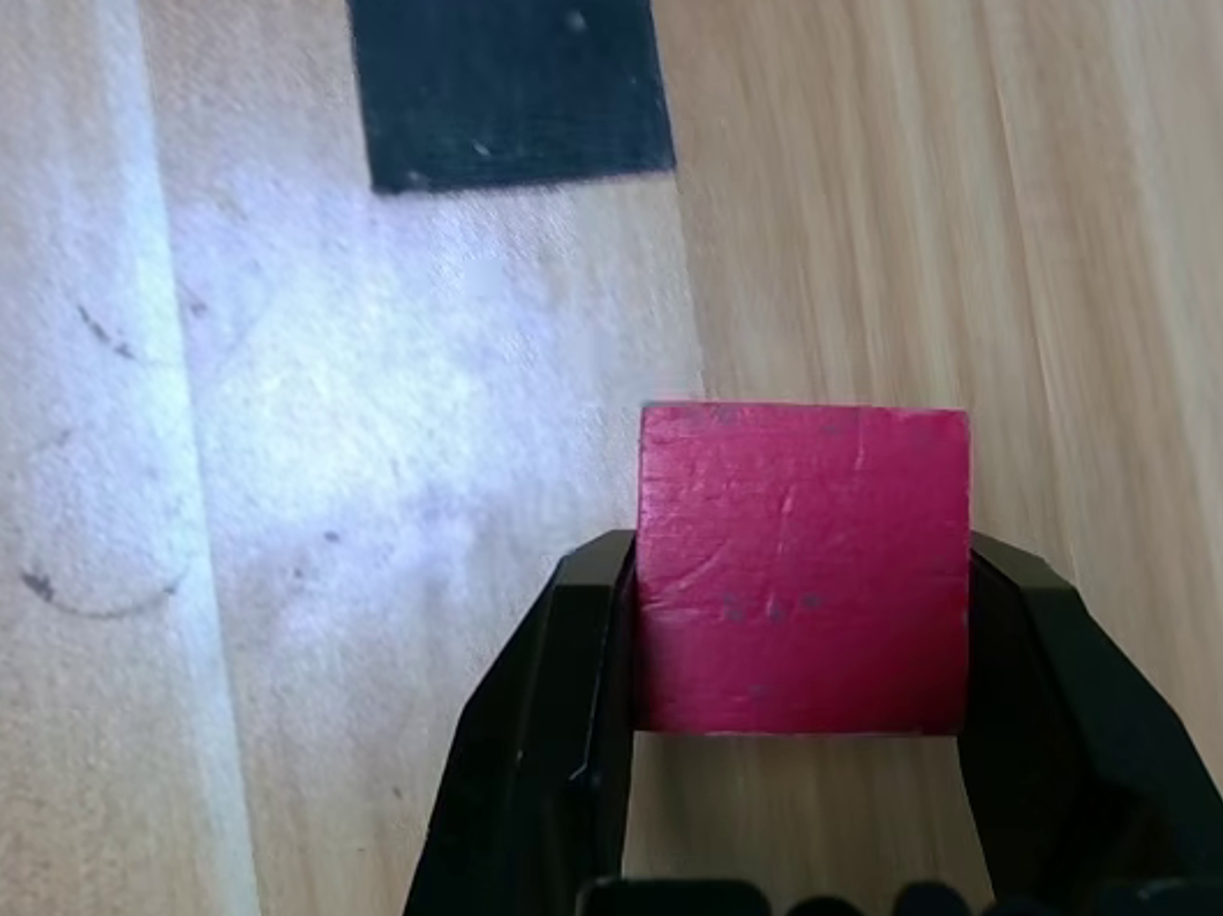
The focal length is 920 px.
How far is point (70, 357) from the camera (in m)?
0.145
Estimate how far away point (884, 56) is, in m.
0.164
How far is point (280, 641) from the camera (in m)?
0.144
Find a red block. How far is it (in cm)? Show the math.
Location: (803, 565)
Edges: (623, 566), (969, 573)
Size in the image = sqrt((969 - 623)**2 + (573 - 566)**2) = 346 px
True size ~ 4.3 cm
Distance = focal length * true size / size in the image = 920 * 4.3 / 346 = 11.4 cm
